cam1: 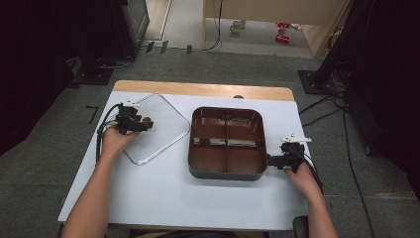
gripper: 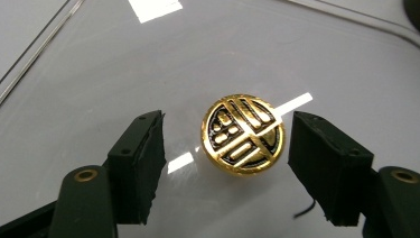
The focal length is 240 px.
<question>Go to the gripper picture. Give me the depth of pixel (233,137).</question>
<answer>9.0 centimetres</answer>
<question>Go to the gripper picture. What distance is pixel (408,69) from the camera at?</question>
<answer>16.2 centimetres</answer>
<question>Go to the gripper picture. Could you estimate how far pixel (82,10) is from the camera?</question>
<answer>15.9 centimetres</answer>
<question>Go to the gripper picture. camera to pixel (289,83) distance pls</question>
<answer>15.0 centimetres</answer>
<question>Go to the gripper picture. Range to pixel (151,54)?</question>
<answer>14.9 centimetres</answer>
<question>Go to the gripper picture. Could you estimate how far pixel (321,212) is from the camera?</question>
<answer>12.1 centimetres</answer>
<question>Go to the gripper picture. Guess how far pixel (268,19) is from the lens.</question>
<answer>16.9 centimetres</answer>
